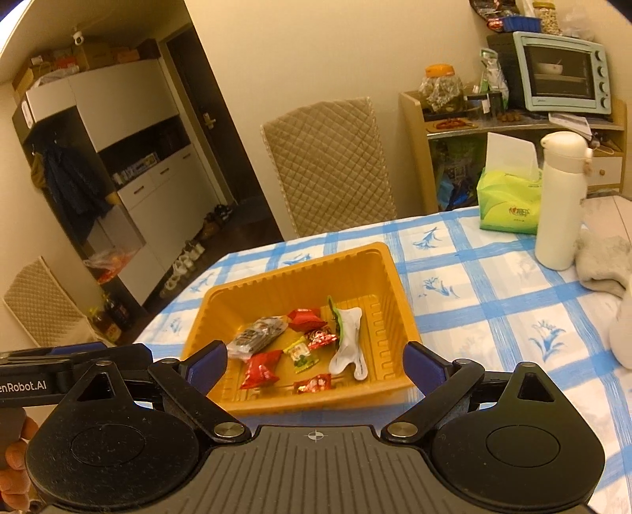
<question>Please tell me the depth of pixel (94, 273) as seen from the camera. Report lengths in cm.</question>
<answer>185.3</answer>
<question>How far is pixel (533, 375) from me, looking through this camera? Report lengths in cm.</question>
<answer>7.0</answer>
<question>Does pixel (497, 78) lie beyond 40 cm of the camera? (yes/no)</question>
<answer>yes</answer>
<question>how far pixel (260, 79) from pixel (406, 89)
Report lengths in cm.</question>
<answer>62.4</answer>
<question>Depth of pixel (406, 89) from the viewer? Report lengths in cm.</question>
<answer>100.6</answer>
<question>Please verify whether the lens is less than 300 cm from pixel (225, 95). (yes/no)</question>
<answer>yes</answer>
